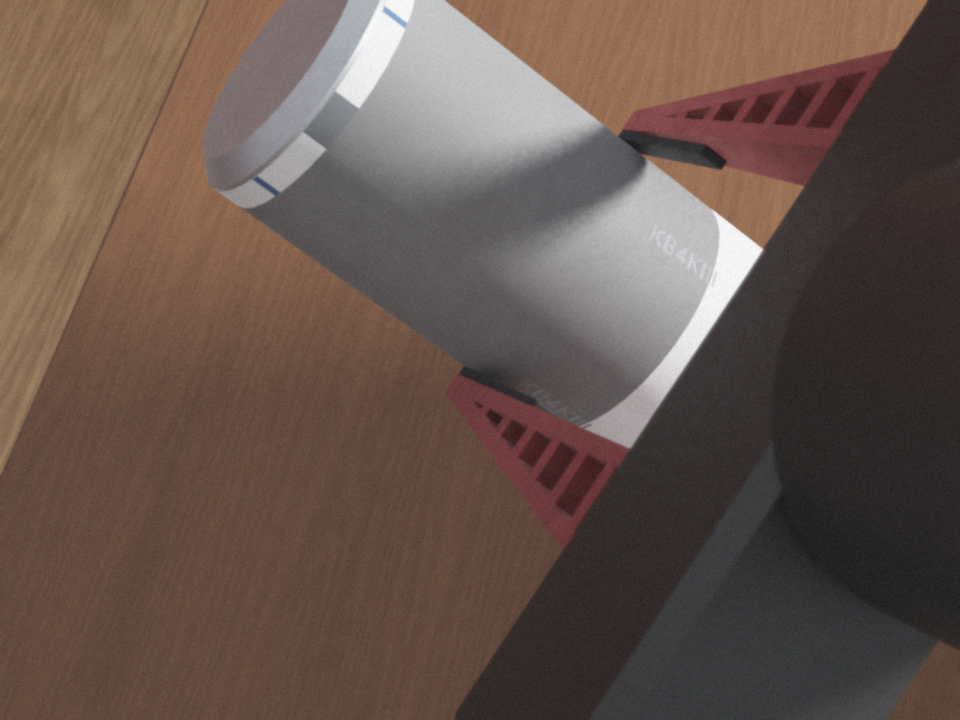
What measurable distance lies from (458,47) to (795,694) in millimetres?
155

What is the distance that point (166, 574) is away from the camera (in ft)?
2.669

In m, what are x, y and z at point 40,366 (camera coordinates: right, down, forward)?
(-0.357, 0.005, 1.986)

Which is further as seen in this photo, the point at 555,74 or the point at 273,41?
the point at 555,74

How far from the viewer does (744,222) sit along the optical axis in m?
0.918

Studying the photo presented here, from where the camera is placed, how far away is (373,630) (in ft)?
2.627

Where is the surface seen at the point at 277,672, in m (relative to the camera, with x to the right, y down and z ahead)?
(-0.065, 0.101, 0.790)

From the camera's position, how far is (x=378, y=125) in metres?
0.428

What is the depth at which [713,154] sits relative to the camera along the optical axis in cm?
43.9

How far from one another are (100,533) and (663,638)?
0.523m

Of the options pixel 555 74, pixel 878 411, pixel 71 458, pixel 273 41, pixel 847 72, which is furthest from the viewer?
pixel 555 74

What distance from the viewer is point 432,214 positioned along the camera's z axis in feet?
1.430

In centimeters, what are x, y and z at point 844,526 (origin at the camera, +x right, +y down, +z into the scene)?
(4.6, 2.1, 30.7)

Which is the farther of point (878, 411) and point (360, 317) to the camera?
point (360, 317)

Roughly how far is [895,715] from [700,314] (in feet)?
1.184

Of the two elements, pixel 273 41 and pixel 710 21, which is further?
pixel 710 21

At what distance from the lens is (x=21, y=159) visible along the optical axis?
2.132m

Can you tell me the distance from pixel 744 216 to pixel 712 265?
465 mm

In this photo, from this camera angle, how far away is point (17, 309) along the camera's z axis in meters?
2.024

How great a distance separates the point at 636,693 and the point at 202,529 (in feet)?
1.691

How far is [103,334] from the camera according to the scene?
0.879 meters

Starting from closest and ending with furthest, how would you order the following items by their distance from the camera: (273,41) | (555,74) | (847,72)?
(847,72), (273,41), (555,74)

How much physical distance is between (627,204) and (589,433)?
67mm
